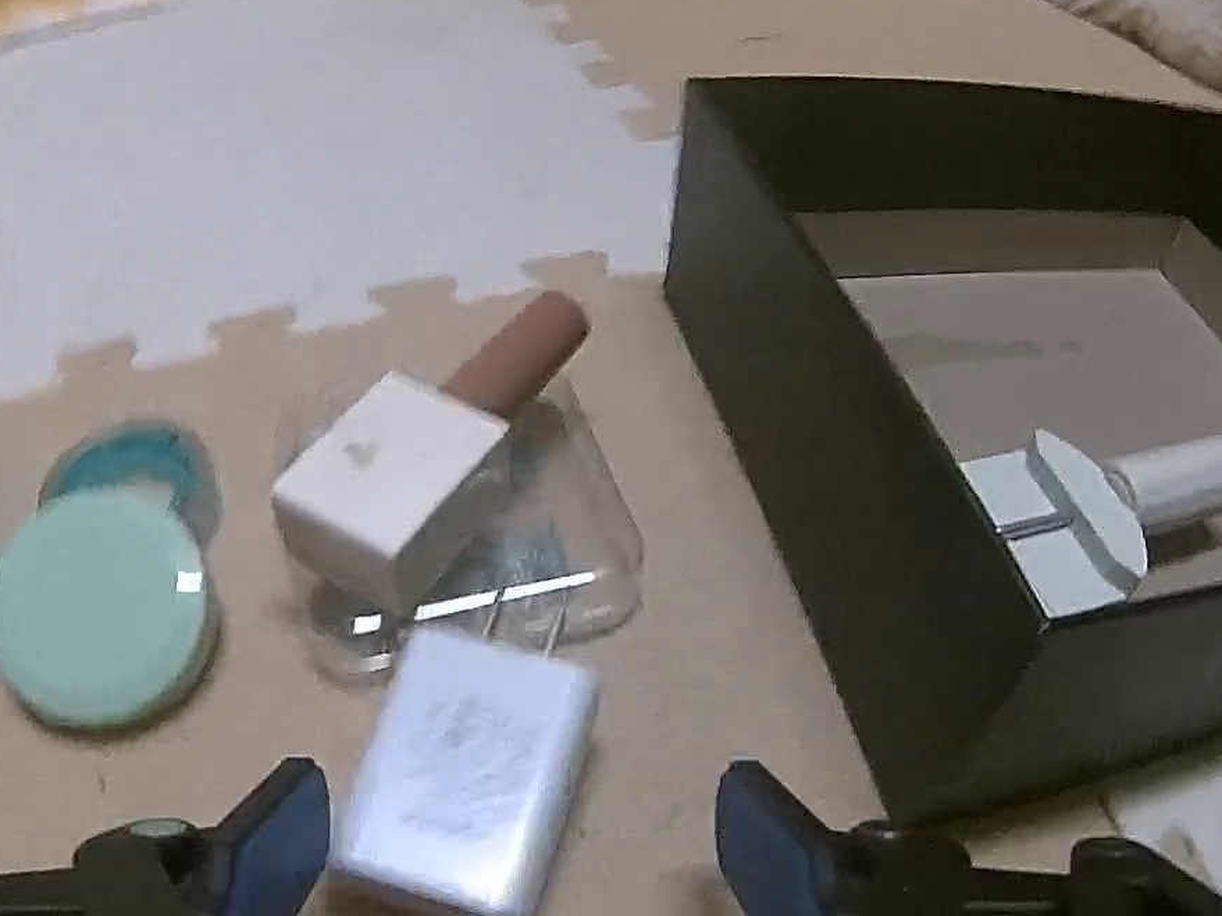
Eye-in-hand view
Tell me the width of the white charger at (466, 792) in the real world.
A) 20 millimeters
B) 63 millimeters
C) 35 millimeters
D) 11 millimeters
C

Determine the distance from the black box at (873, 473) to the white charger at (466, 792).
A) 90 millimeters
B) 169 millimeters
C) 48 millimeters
A

